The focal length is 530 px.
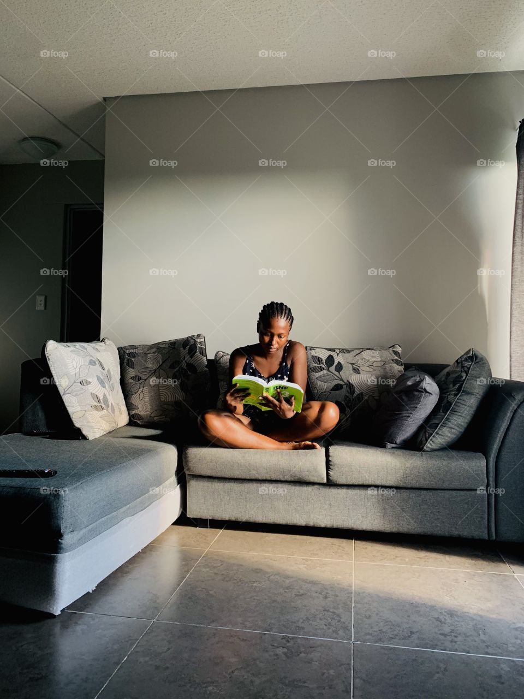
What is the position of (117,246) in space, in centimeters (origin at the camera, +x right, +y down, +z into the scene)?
(-101, -72, 373)

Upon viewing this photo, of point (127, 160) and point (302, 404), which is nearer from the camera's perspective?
point (302, 404)

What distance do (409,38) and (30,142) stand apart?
3097 millimetres

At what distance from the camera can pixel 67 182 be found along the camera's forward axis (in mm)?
4977

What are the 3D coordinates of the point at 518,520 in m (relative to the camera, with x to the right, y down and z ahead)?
(1.10, 0.74, 2.30)

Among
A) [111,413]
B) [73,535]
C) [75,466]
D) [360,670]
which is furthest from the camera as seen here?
[111,413]

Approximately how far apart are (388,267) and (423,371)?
0.73 meters

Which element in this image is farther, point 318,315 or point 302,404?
point 318,315

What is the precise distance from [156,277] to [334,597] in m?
2.46

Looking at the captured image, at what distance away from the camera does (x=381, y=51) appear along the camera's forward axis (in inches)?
122

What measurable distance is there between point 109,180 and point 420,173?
210 centimetres

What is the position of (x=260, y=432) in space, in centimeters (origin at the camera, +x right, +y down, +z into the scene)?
(-1, 44, 281)

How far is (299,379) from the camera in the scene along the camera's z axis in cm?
285

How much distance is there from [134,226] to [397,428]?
2.30 meters

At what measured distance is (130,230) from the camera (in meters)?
3.71

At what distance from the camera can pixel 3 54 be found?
3.20 meters

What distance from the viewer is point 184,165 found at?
365 centimetres

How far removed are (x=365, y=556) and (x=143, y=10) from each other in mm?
2884

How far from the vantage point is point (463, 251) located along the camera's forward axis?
3.27 m

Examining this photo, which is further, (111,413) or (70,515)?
(111,413)

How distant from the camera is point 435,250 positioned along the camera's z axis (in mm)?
3311

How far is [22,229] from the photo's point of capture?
16.5 feet

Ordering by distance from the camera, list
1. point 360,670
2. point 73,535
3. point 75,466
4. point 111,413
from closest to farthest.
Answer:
point 360,670, point 73,535, point 75,466, point 111,413
